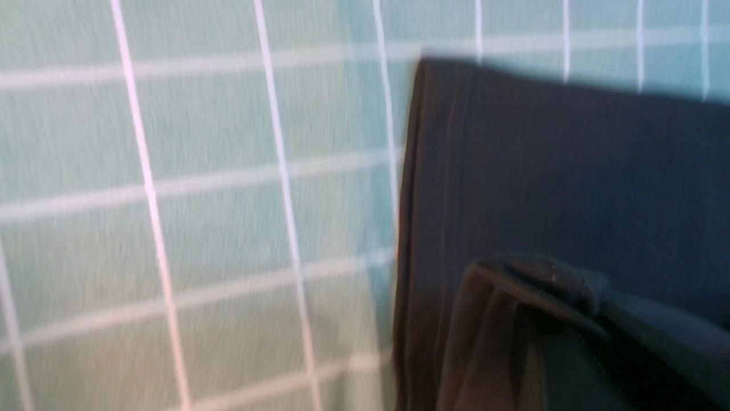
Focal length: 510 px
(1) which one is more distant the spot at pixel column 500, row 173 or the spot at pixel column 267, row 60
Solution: spot at pixel column 500, row 173
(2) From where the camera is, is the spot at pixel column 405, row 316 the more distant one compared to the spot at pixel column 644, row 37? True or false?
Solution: false
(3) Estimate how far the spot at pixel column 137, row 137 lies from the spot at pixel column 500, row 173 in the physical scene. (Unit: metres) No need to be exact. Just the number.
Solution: 0.15
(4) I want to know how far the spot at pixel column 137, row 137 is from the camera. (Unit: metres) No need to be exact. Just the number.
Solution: 0.18
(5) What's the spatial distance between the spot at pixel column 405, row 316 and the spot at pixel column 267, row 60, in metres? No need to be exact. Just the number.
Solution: 0.12
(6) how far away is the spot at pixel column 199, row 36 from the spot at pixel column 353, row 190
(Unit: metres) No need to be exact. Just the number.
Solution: 0.08
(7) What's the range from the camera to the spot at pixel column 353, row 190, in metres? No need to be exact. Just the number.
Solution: 0.21
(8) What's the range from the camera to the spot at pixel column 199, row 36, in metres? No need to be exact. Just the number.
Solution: 0.18
